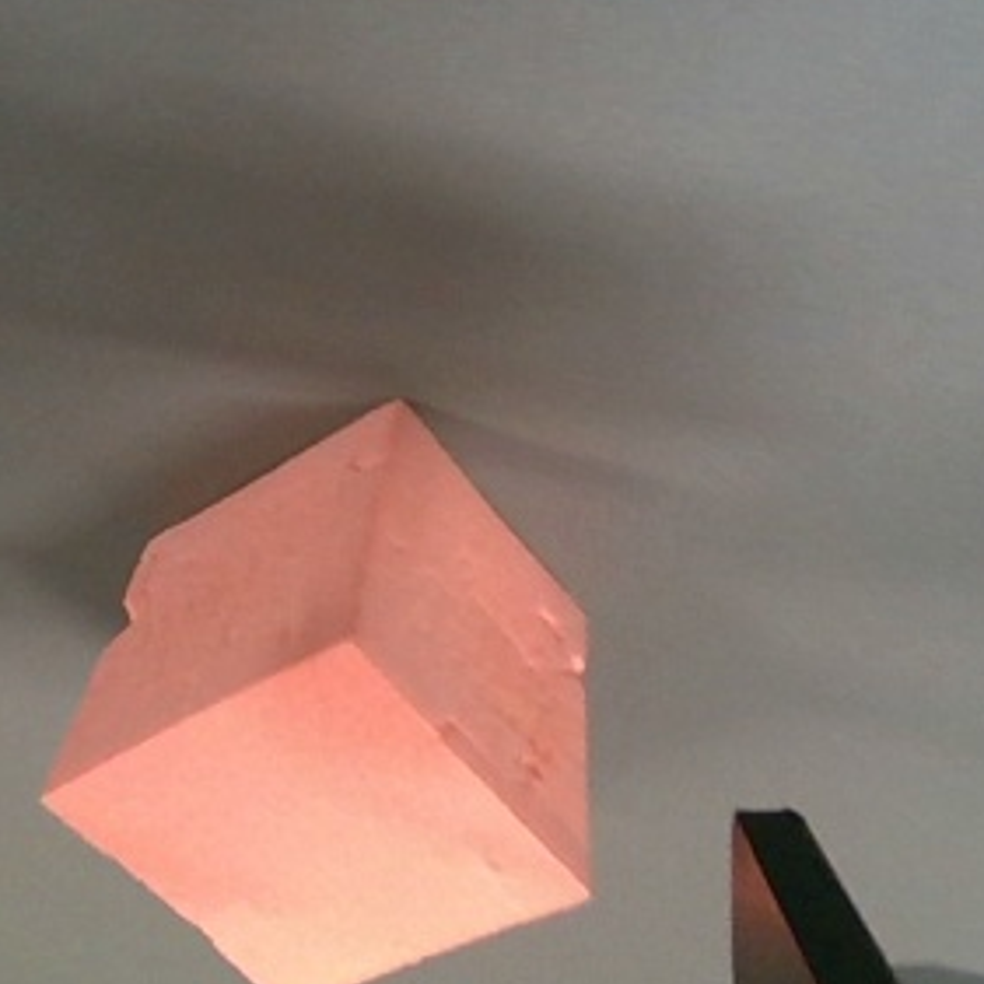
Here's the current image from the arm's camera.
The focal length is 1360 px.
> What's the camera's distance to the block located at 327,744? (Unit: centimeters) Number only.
19.0
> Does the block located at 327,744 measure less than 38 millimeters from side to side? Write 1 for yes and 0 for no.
0
